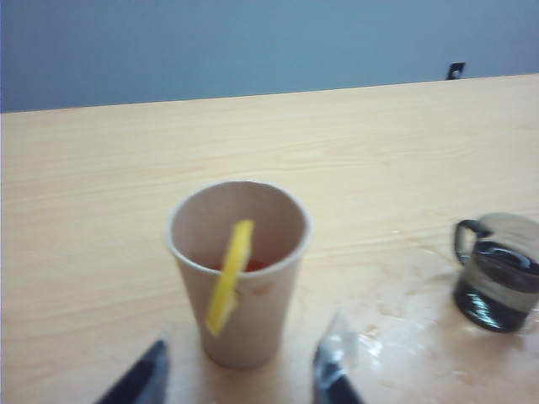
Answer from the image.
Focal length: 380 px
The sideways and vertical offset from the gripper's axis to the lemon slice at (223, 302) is 0.011 m left and 0.022 m down.
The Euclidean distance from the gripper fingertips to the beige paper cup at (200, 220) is 0.132 m.
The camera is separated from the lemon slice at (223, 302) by 0.141 m.
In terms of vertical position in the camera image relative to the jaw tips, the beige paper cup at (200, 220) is further up.
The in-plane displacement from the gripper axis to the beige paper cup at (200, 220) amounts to 0.036 m left and 0.036 m down.
